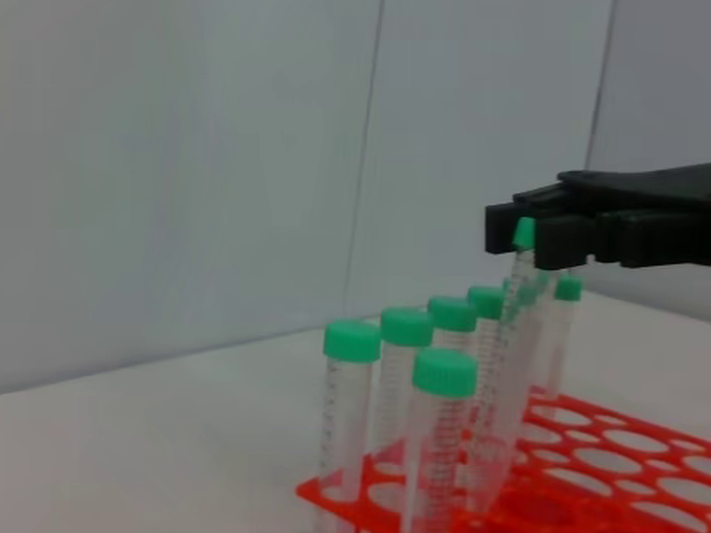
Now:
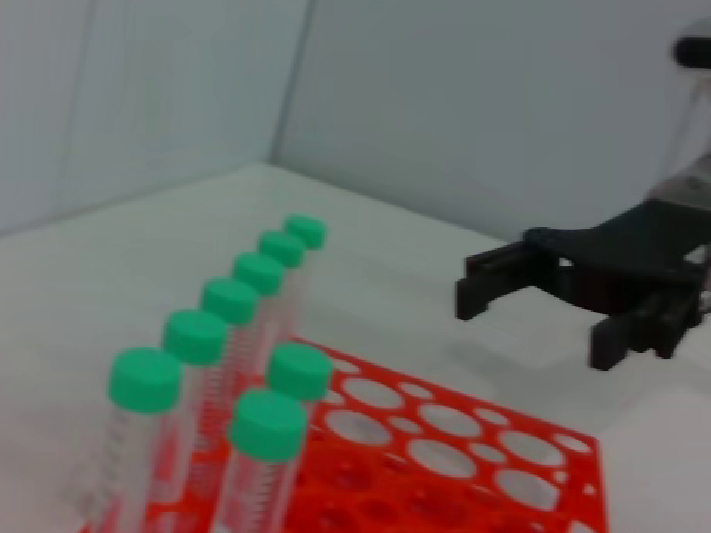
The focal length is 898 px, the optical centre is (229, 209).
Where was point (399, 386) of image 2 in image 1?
[664, 441]
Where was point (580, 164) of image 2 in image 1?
out of view
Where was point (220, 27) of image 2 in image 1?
[496, 146]
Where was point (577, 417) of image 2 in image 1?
out of view
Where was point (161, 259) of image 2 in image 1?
hidden
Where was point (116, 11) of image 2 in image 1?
[389, 131]
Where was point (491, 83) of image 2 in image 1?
out of view
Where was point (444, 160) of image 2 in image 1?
out of view
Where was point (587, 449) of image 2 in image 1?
out of view
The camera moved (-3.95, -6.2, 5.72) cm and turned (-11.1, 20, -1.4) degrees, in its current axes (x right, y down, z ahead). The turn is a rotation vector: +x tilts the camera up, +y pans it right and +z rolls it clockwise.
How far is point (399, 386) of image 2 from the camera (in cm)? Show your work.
In image 1: (664, 441)
Lens distortion: small
Corrected for the turn = (664, 441) rotated by (11.1, -20, 1.4) degrees = (310, 253)
Shift in y = 253 - 386 = -133 px
Pixels from centre = 253 - 209 = 44 px
Depth = (focal length * move down - pixels from centre * move ahead) / shift = (898 * (-6.2) - 44 * 5.72) / (-133) = (-5567.6 - 251.68) / (-133) = -5819.28 / (-133) = 43.8 cm
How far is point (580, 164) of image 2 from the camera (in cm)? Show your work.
In image 1: out of view, so can't triangulate
Depth ~ 86.6 cm
